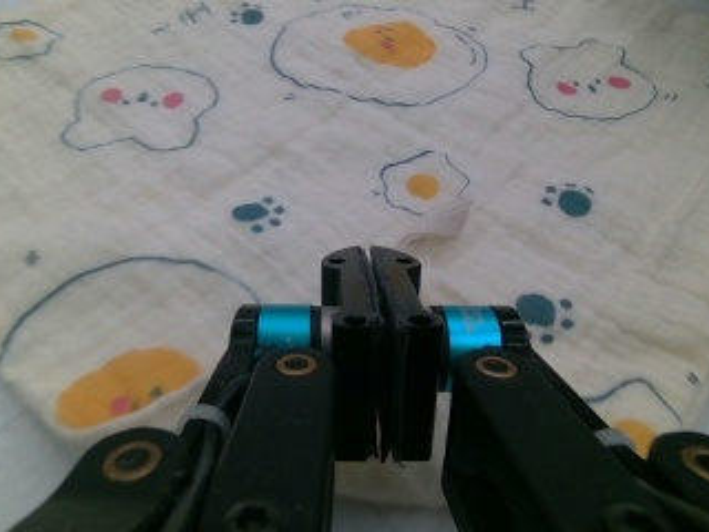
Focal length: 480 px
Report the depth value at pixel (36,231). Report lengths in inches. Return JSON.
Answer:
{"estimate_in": 5.5}
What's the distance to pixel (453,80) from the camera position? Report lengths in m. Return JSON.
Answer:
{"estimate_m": 0.198}
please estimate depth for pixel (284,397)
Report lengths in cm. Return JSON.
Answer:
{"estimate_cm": 6.3}
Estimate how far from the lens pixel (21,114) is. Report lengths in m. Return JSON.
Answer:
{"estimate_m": 0.169}
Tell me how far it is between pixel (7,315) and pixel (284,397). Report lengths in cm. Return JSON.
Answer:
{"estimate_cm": 10.6}
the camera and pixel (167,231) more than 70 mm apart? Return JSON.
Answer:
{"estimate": true}
